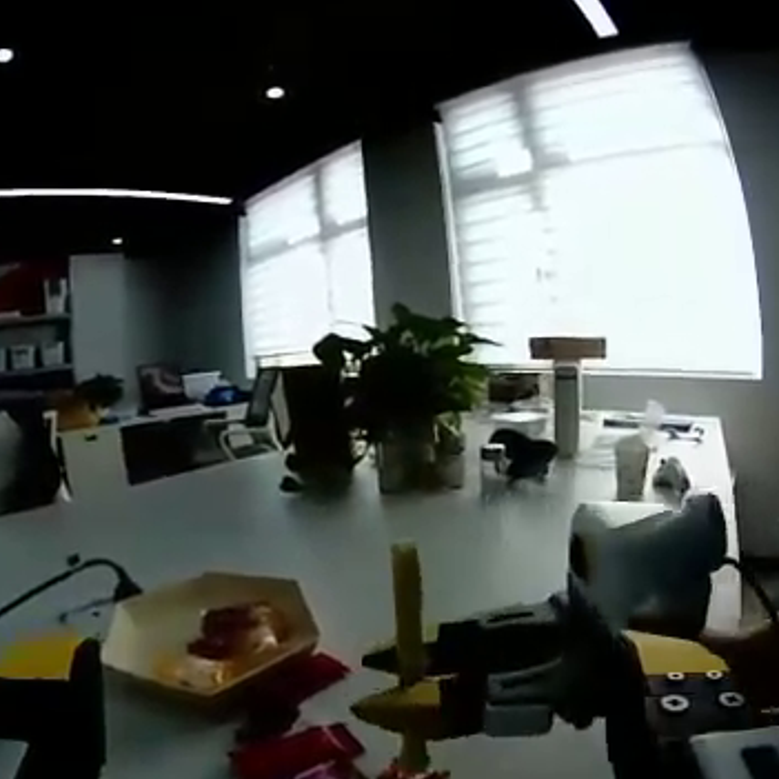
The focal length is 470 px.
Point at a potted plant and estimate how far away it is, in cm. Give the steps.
Position in the image: (416, 373)
Endpoints: (390, 324), (463, 472)
Size in the image = √((463 - 390)² + (472 - 324)²) = 165 px
Actual size ≈ 34.3 cm
Depth = focal length · actual size / size in the image = 470 · 34.3 / 165 = 97.7 cm
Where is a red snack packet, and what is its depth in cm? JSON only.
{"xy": [262, 762], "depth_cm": 24.0}
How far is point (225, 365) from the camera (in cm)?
440.0
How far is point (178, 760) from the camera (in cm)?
24.9
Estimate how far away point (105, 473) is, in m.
2.513
